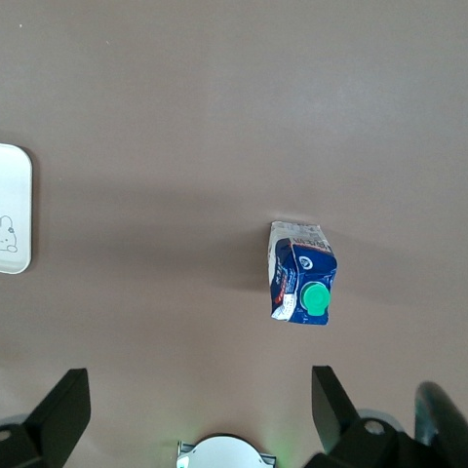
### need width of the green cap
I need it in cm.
3.3 cm

